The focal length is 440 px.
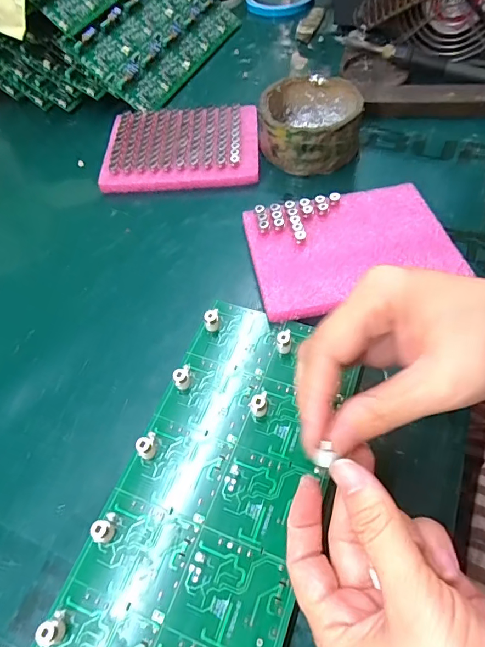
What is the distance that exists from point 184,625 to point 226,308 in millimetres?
183

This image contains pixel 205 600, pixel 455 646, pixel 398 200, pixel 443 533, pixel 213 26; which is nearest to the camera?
pixel 455 646

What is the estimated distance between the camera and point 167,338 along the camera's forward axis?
304mm

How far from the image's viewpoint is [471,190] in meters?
0.363

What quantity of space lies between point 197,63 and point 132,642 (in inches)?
21.18

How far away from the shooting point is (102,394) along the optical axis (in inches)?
11.14

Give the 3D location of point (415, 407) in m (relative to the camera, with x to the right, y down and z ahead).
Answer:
(0.073, 0.036, 0.185)

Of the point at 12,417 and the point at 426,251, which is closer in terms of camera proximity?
the point at 12,417

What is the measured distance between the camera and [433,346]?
0.184 meters

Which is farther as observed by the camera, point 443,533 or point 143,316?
point 143,316

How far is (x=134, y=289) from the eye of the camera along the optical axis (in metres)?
0.327

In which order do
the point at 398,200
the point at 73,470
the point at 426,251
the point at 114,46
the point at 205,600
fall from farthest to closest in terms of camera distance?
the point at 114,46
the point at 398,200
the point at 426,251
the point at 73,470
the point at 205,600

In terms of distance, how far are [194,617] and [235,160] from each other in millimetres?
335

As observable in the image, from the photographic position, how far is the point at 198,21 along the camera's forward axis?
1.679 feet

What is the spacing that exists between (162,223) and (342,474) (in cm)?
26.4

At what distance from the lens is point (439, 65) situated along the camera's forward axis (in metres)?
0.444

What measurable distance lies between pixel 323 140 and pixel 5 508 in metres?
0.345

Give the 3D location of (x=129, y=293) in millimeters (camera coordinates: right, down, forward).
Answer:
(-84, -23, 327)

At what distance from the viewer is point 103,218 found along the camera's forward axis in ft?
1.244

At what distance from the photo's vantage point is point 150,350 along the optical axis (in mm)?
299

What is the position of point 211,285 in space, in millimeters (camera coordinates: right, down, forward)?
(-23, -28, 327)

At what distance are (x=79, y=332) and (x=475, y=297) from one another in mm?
249

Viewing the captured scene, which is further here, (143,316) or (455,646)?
(143,316)
